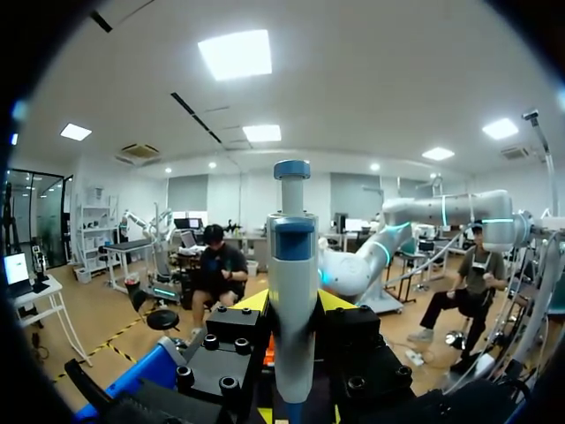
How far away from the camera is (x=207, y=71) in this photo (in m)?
1.251

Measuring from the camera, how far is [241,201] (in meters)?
5.287

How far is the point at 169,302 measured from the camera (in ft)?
6.790

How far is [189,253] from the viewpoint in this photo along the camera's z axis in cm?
202.0

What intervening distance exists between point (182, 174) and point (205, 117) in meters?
3.568

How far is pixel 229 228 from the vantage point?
4345 mm

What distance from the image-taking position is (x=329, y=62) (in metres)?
1.257

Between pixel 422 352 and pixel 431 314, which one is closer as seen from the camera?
pixel 422 352

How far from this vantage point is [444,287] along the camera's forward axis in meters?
2.425

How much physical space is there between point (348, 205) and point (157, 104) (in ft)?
17.418

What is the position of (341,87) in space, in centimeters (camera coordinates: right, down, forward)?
(55.4, -150.1, 165.0)

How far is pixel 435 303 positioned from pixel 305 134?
10.264 ft

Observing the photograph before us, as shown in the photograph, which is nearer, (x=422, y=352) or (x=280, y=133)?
(x=422, y=352)

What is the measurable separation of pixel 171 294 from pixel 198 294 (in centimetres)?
95.8

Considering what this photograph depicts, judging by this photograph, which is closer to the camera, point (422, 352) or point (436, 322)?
point (422, 352)

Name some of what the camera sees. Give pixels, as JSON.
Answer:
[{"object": "white-and-blue pipette", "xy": [291, 256]}]

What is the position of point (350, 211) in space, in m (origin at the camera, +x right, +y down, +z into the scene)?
(1.774, -0.295, 5.510)

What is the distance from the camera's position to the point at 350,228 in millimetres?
5239
